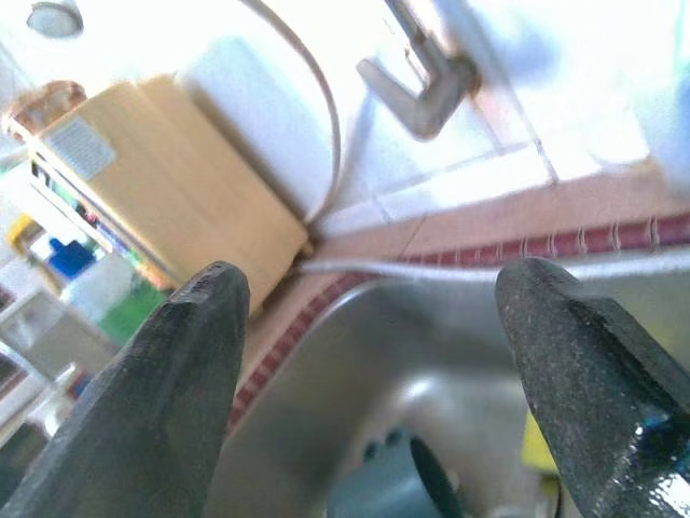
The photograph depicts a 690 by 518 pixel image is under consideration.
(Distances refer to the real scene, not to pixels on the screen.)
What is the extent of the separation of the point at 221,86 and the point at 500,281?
463 millimetres

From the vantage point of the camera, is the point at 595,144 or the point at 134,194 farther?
the point at 134,194

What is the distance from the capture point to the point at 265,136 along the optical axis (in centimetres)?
49.8

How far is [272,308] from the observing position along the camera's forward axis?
0.484 meters

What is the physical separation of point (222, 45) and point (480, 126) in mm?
279

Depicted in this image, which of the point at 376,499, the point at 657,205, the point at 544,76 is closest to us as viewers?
the point at 657,205

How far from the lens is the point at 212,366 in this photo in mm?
75

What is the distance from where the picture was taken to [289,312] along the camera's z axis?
1.481 ft

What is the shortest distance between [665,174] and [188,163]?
41.4cm

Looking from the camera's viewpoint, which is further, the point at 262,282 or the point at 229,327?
the point at 262,282

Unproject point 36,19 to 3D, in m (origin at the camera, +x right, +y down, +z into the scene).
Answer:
(-0.403, -0.306, 0.569)

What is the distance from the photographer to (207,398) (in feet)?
0.237

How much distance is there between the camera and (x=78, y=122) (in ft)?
1.317

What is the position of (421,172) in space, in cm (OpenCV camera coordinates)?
(7.0, -7.4, 39.5)

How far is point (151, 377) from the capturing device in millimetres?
61

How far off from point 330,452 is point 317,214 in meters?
0.269

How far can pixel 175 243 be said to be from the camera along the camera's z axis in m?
0.439

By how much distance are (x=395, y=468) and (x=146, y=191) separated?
1.123 feet

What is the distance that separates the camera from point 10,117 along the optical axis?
402 millimetres

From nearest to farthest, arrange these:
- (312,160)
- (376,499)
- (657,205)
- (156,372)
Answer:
1. (156,372)
2. (657,205)
3. (376,499)
4. (312,160)

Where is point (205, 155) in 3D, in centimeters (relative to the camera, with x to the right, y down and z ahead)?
(-15.2, -10.7, 47.6)

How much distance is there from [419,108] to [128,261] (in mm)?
289

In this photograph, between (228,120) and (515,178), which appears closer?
(515,178)
